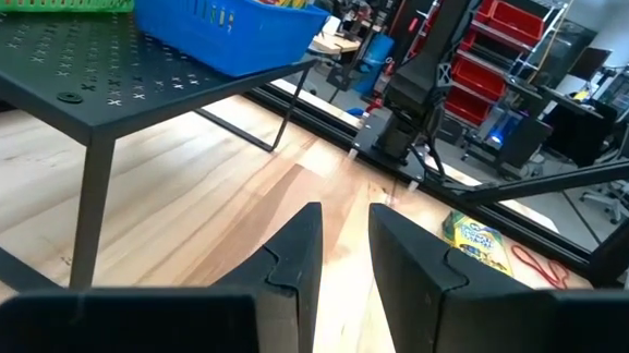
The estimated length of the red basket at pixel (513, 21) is 50.5 cm.
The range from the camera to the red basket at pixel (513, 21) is 354.4 cm.
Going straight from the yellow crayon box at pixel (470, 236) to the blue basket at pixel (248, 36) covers 37.1 cm.
